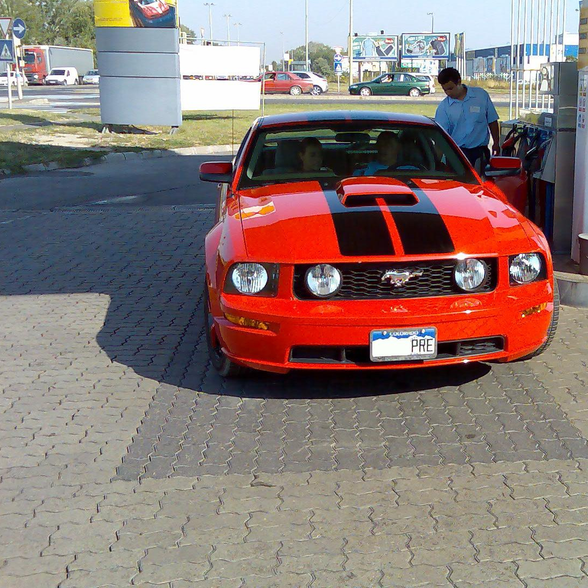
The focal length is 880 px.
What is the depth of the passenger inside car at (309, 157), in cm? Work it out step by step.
Edge pixels: (311, 137), (311, 172)
Real size ≈ 24.8 cm
Size in pixels = 172 − 137 = 35 px
Depth = focal length × real size / size in pixels = 880 × 24.8 / 35 = 623.5 cm
